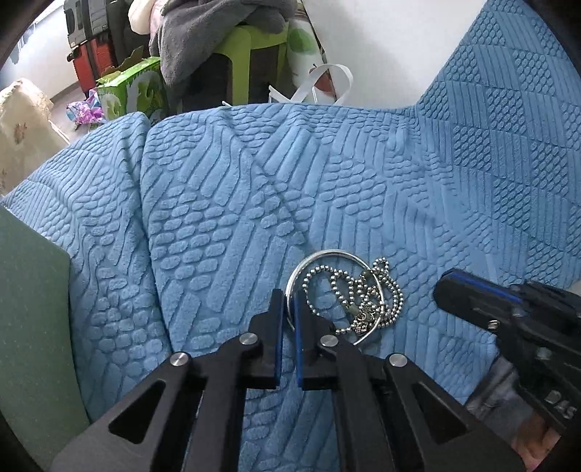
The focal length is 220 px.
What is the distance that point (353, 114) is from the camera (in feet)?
0.759

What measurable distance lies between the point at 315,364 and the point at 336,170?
157 millimetres

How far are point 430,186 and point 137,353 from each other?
30.1 centimetres

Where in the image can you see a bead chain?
[394, 291]

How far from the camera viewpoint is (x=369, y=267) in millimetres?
148

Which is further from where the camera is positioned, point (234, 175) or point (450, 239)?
point (450, 239)

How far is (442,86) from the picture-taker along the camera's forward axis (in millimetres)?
199

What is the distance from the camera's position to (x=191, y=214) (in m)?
0.139

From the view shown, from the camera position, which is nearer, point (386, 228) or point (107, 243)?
point (107, 243)

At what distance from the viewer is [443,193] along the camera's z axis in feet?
0.690

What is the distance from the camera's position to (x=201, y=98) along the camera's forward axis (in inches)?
21.52

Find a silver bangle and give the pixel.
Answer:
(326, 253)

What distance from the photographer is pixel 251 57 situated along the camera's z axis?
14.42 inches

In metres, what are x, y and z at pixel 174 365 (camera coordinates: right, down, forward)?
(-0.039, 0.043, 0.061)

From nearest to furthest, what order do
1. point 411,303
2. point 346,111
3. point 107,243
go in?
point 107,243, point 411,303, point 346,111

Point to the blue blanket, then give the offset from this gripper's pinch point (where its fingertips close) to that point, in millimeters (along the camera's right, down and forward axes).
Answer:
(225, 203), offset (-42, -60, 17)

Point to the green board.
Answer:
(33, 327)

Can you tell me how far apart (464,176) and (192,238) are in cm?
32.8

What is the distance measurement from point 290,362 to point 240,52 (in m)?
0.530

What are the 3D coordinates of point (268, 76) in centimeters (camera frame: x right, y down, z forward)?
(-5.1, -45.4, 49.7)

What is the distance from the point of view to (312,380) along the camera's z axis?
65 mm
